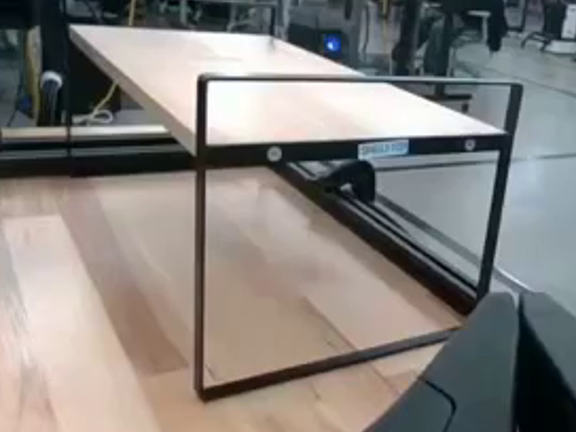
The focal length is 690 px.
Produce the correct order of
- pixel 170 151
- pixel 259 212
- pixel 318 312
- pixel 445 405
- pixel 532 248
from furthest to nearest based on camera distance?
pixel 532 248 > pixel 170 151 > pixel 259 212 > pixel 318 312 > pixel 445 405

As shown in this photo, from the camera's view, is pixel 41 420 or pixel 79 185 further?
pixel 79 185

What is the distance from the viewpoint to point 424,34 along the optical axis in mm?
5044

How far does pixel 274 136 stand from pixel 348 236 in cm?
26.2

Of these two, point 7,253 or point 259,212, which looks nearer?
point 7,253

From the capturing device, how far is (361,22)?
198.63 inches

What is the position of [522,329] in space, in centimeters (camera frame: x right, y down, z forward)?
(3.0, 1.5, 8.5)

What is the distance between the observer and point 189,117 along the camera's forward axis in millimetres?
391

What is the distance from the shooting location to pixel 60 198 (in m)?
0.658

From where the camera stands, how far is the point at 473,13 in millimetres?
4993

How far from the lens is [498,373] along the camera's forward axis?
2.83 inches

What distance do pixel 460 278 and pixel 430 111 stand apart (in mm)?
144

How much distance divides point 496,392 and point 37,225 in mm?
577

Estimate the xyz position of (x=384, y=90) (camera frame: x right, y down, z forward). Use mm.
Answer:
(73, -94, 510)

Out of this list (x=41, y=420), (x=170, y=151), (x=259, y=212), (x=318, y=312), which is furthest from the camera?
(x=170, y=151)

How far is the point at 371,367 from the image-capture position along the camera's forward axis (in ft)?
1.447

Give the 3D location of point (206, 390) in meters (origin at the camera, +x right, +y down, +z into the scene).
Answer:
(-0.043, 0.098, 0.407)

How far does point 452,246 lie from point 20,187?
0.384m

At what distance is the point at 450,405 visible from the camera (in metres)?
0.066

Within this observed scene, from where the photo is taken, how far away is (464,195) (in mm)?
3216

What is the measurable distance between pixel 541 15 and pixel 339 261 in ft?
17.551

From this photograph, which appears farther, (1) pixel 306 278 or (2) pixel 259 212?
(2) pixel 259 212

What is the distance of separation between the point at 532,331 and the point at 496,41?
5296 millimetres
